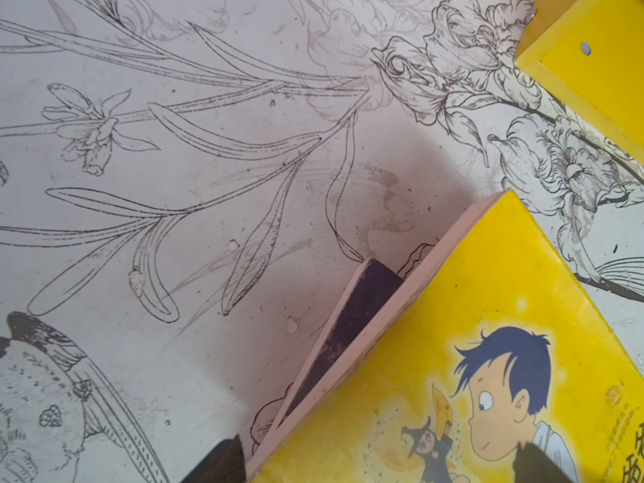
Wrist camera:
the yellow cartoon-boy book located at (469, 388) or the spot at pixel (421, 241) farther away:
spot at pixel (421, 241)
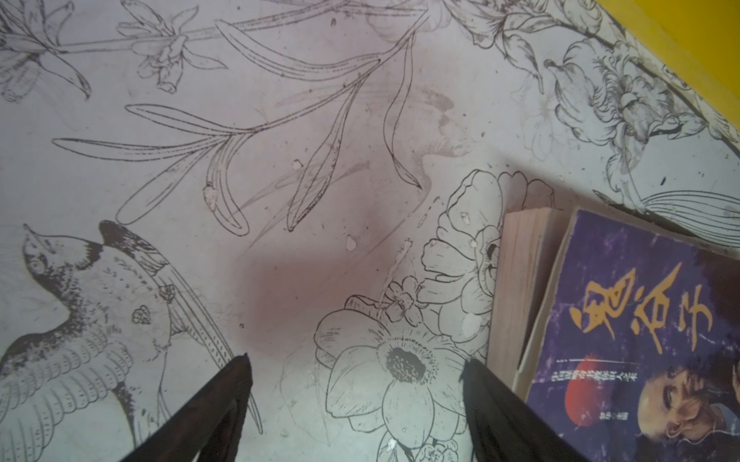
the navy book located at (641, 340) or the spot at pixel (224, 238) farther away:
navy book located at (641, 340)
